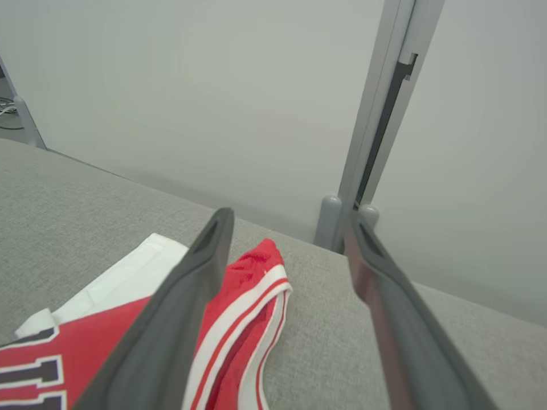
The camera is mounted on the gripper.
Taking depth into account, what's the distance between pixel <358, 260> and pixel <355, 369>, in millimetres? 153 mm
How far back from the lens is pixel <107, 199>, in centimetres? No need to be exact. 33 cm
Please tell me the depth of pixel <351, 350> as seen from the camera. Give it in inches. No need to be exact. 8 in
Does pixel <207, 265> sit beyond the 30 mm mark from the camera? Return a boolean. true
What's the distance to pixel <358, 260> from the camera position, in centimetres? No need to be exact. 8 cm
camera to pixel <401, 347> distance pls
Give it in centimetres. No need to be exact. 6 cm
